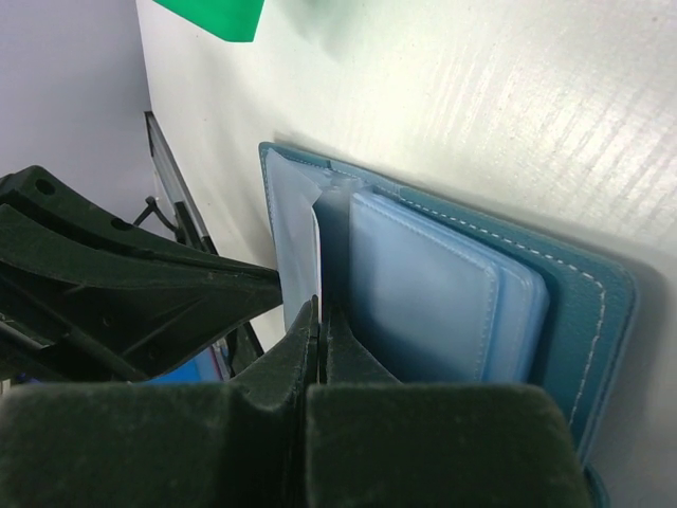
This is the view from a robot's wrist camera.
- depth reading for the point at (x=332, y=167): 6 in
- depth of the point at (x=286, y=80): 7 in
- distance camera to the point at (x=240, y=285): 8 in
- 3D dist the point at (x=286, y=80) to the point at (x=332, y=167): 2 in
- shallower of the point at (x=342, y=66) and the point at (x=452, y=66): the point at (x=452, y=66)
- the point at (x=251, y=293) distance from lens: 8 in
